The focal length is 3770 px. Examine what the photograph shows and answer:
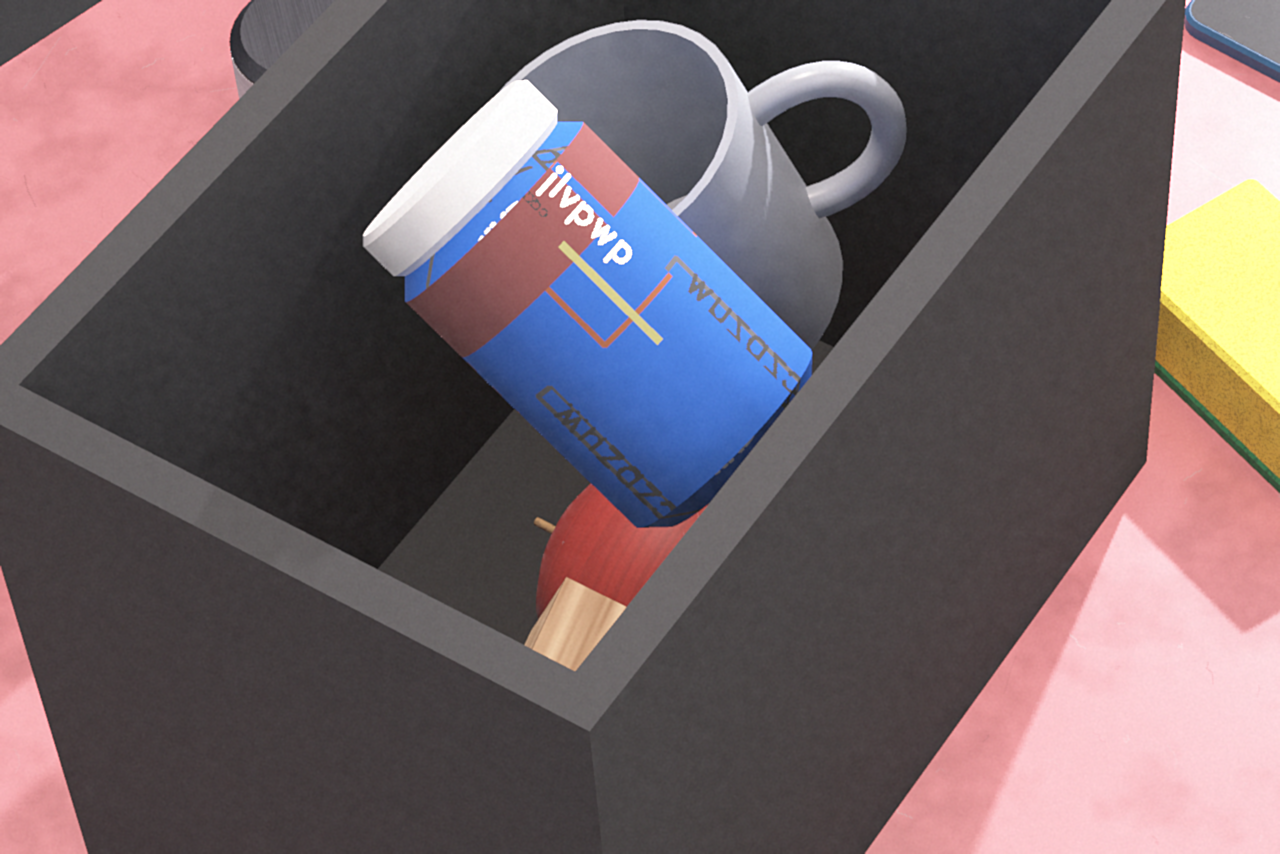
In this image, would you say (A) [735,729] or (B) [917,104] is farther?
(B) [917,104]

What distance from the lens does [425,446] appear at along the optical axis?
119.9cm

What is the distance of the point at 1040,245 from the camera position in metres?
1.039

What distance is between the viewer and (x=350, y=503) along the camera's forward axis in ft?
3.839

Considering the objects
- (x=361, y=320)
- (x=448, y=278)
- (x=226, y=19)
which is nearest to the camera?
(x=448, y=278)

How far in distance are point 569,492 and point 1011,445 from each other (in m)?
0.185

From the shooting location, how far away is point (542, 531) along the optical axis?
3.977 ft

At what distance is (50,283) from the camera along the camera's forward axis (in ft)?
4.248

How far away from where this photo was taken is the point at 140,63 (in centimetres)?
136.0

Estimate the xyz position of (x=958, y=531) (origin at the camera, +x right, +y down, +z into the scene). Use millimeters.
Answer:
(91, 30, 1081)

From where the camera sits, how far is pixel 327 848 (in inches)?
40.85

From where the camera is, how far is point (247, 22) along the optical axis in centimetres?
117.9

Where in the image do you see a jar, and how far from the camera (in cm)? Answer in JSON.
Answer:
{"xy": [590, 307], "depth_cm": 96.8}

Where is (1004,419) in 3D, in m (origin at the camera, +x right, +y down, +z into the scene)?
(0.104, -0.002, 1.075)

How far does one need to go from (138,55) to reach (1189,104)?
0.377m

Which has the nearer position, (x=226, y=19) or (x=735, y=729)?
(x=735, y=729)

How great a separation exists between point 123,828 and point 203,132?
0.315 m

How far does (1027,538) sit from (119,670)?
0.931 feet
